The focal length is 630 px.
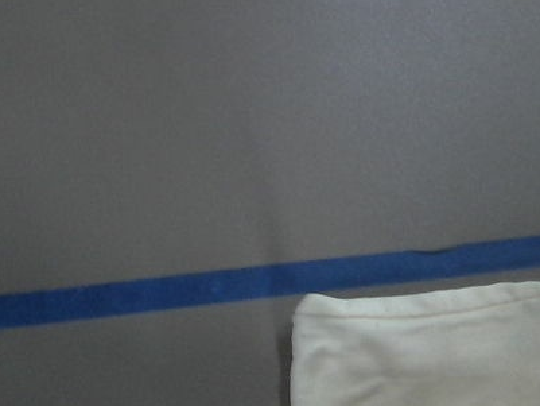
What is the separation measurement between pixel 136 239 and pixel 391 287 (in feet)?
0.265

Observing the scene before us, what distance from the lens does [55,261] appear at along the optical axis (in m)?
0.192

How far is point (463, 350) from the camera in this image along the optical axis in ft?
0.617

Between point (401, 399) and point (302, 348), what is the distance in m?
0.032

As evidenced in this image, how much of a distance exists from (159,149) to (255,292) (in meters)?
0.055

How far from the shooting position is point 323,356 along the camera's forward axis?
186mm

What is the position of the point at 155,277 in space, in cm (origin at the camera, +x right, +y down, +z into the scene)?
(-3.5, 2.3, 19.2)

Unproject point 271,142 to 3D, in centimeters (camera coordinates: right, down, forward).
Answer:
(0.0, -2.0, 20.6)

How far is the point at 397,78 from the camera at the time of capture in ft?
0.705

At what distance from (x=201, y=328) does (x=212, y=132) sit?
0.062 meters

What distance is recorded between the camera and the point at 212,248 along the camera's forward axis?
0.646ft

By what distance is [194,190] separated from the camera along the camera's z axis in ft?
0.656

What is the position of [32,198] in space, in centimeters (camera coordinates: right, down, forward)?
(-7.4, -0.1, 19.5)

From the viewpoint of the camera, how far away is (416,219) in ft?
0.672

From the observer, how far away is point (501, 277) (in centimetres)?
20.2

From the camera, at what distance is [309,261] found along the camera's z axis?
198 mm

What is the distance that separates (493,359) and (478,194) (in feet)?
0.173

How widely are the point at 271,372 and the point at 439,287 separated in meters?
0.059

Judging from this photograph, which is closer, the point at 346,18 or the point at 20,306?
the point at 20,306

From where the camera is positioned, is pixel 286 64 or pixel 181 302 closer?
pixel 181 302

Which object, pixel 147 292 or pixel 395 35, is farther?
pixel 395 35
